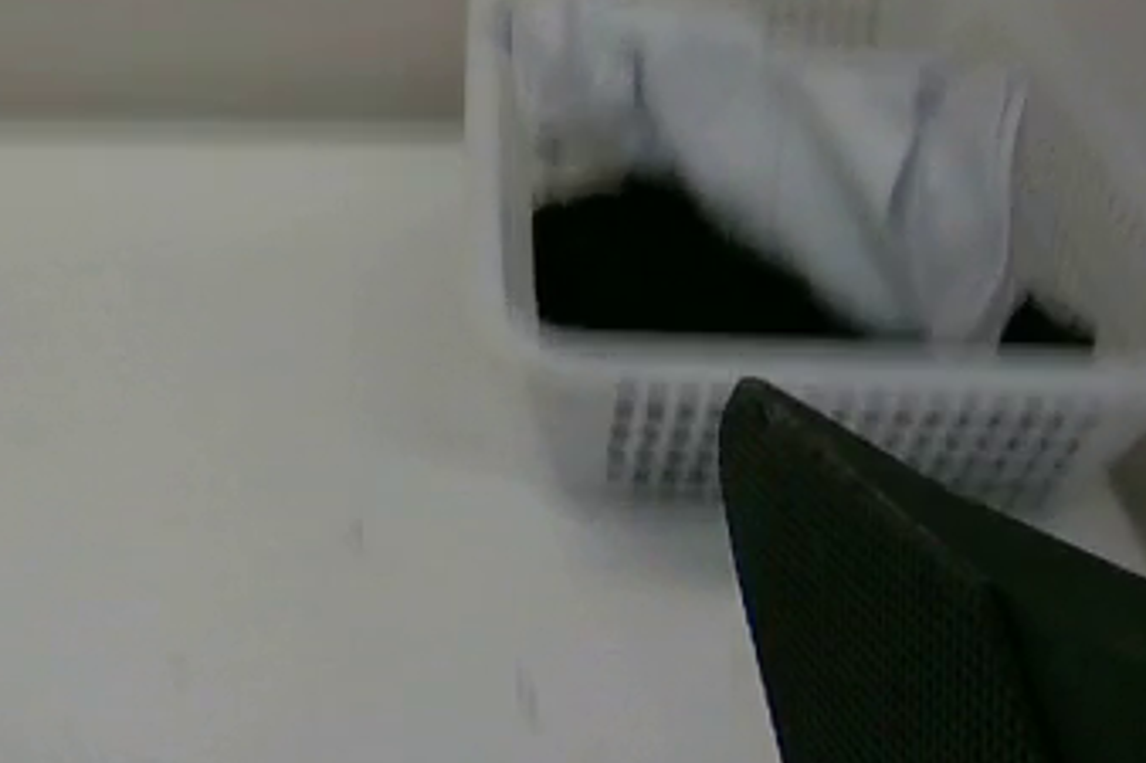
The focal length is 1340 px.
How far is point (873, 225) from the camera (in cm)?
54.0
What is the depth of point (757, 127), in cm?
57.4
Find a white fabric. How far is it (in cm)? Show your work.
Pixel: (859, 164)
Edge pixels: (522, 102), (1007, 216)
Apparent span = √((1007 - 522)² + (216 - 102)²) = 498 px
Physical span ≈ 21.7 cm
Distance from the camera = focal length · physical span / apparent span = 1340 · 21.7 / 498 = 58.4 cm
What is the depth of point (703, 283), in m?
0.567
